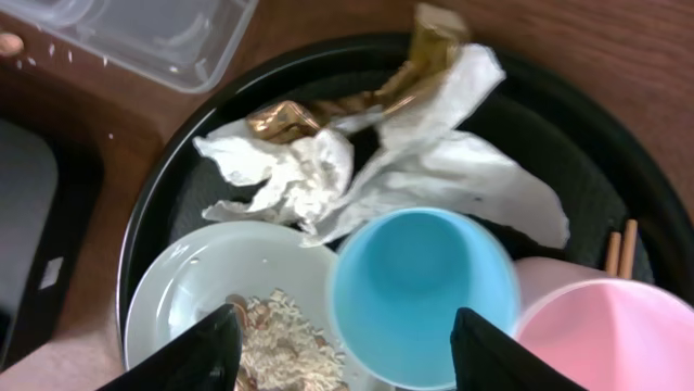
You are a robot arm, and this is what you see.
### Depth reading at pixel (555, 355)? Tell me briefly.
Pixel (555, 355) sits about 20.5 centimeters away.

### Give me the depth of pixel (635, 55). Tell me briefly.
Approximately 20.3 centimeters.

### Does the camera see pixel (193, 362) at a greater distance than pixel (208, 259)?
Nope.

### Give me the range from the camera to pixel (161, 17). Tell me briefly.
Pixel (161, 17) sits about 24.5 centimeters away.

